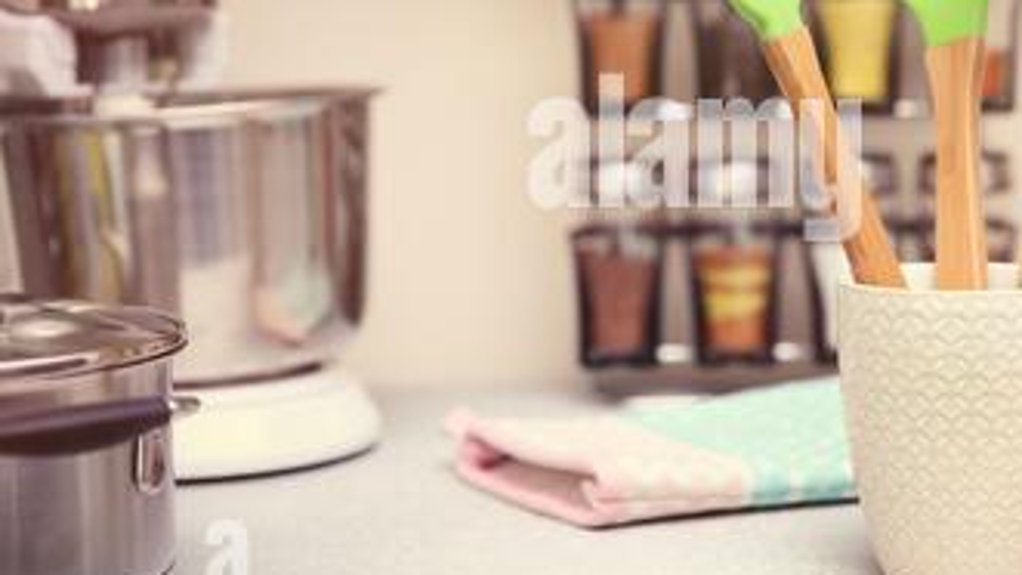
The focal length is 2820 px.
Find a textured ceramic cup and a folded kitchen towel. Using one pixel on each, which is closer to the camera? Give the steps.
Textured ceramic cup: pixel (964, 428), depth ~ 110.2 cm
Folded kitchen towel: pixel (665, 455), depth ~ 127.9 cm
Compare the depths: 110.2 < 127.9
Closer: textured ceramic cup
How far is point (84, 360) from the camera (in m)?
1.088
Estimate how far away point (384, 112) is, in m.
1.608
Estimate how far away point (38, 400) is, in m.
1.077
